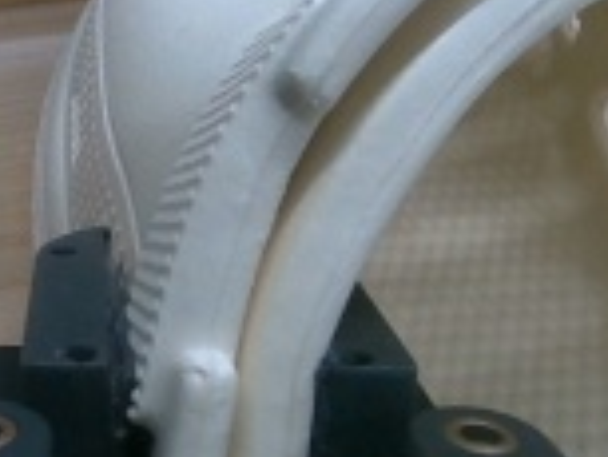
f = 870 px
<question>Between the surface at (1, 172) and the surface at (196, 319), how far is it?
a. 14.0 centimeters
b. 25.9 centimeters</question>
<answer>a</answer>
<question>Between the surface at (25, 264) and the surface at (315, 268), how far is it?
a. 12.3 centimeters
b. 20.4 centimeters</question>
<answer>a</answer>
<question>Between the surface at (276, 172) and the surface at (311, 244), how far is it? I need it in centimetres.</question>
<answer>0.7 centimeters</answer>
